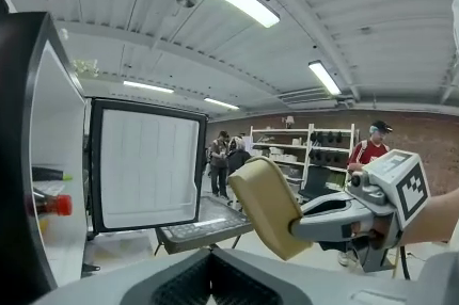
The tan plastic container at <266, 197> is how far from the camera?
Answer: That's 7.9 in.
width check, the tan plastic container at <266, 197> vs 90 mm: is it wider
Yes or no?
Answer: No.
